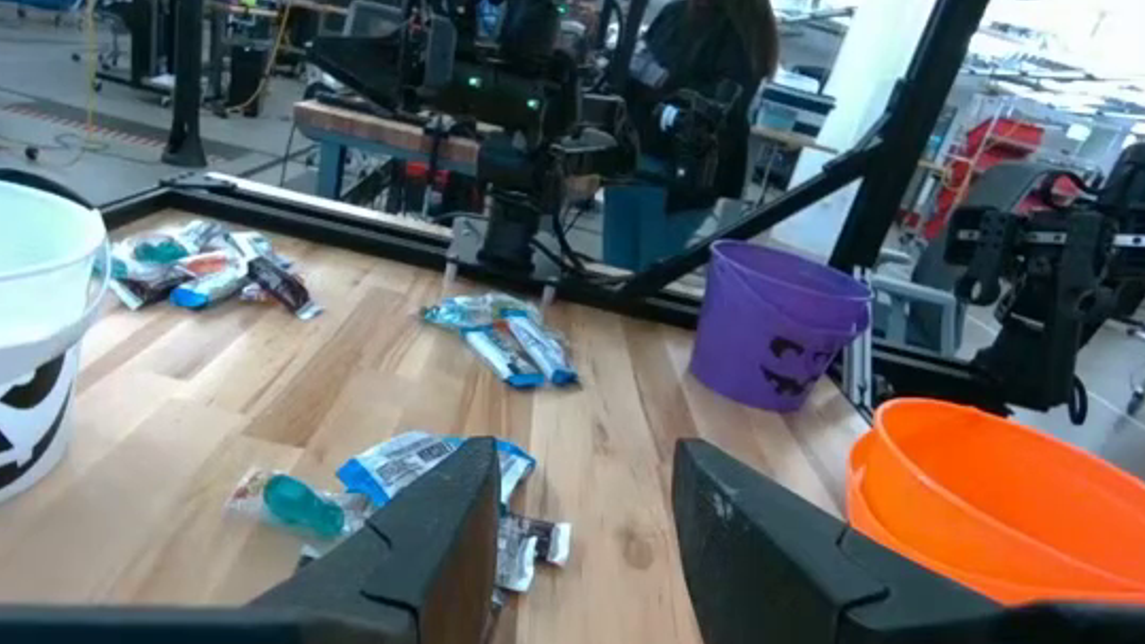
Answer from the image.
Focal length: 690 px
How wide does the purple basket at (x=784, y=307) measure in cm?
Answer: 12.5 cm
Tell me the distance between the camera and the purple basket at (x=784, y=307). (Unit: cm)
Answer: 57.6 cm
